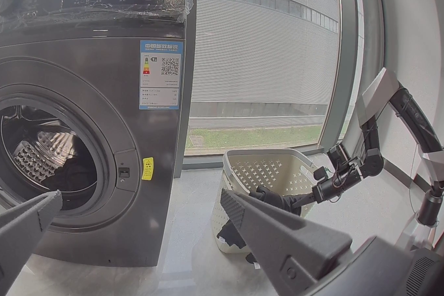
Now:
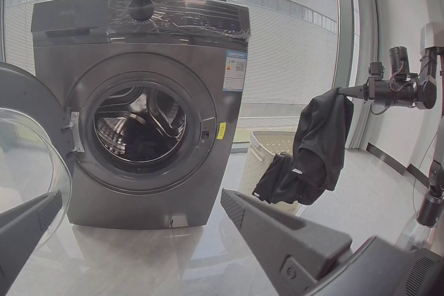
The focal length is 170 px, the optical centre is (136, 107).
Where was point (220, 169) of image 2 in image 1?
[158, 214]
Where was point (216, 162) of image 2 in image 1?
[150, 207]
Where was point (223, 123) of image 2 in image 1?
[149, 158]
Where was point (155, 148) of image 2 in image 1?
[86, 174]
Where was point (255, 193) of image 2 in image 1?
[221, 235]
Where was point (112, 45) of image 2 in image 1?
out of view
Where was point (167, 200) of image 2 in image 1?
[94, 240]
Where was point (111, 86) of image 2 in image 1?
out of view
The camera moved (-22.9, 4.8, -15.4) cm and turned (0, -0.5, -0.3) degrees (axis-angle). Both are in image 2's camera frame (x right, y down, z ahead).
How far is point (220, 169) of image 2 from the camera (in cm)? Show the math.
Match in image 1: (158, 214)
Lens distortion: too large to triangulate
Estimated depth ≈ 52.1 cm
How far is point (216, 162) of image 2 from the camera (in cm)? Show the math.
Match in image 1: (150, 207)
Lens distortion: too large to triangulate
Estimated depth ≈ 51.1 cm
